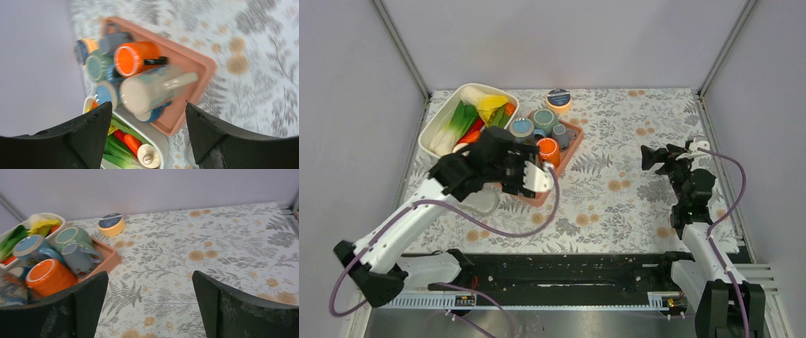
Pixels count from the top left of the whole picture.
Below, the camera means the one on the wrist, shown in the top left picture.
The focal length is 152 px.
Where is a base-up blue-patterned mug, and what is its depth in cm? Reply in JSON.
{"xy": [151, 90], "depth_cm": 26.8}
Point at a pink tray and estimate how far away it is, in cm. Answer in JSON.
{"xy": [197, 67], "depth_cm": 34.5}
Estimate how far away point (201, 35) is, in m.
0.341
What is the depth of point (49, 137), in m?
0.060
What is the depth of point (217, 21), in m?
0.317
